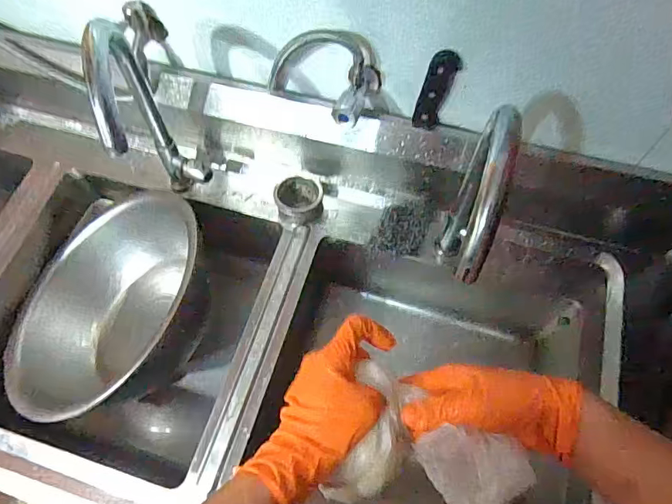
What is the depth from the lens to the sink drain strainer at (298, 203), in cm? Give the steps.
Edge pixels: (273, 199), (323, 199)
True span across the line of sight: about 7.8 cm
Span in the image = 323 - 273 = 50 px
Focal length: about 470 px
Distance from the camera = focal length * true span / span in the image = 470 * 7.8 / 50 = 73.3 cm
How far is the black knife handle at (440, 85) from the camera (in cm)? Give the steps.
Edge pixels: (452, 49), (420, 127)
True span across the line of sight: about 10.8 cm
Span in the image = sqrt((452 - 420)^2 + (127 - 49)^2) = 84 px
Distance from the camera = focal length * true span / span in the image = 470 * 10.8 / 84 = 60.4 cm
